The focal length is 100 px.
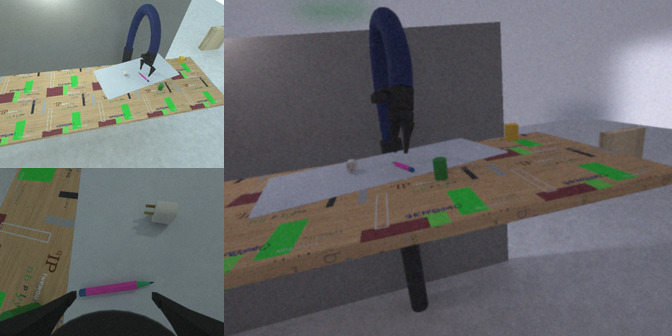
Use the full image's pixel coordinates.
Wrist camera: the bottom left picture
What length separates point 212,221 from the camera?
17.1cm

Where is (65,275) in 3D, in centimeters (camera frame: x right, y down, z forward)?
(-9.0, 4.5, 20.0)

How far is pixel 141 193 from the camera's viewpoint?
0.204 m

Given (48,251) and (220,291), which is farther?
(48,251)

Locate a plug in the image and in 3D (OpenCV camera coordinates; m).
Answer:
[163,211], at (0.078, -0.061, 0.155)

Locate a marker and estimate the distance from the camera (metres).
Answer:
(113, 288), 0.165 metres

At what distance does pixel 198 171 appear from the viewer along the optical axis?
0.192m

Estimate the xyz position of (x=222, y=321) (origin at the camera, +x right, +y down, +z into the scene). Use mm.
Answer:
(156, 97, 143)

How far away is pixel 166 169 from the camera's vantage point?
0.205 metres

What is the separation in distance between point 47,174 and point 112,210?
0.209 m

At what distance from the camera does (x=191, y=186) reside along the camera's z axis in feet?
0.619

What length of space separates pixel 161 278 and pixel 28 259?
27.0 centimetres

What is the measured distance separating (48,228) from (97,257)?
13.7 centimetres

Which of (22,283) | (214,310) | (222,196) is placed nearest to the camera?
(214,310)

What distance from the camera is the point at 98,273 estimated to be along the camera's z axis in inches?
7.39

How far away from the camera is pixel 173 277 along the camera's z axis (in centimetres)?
16.5

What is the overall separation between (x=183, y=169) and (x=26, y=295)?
15.60 inches

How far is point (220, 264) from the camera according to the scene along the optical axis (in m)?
0.157
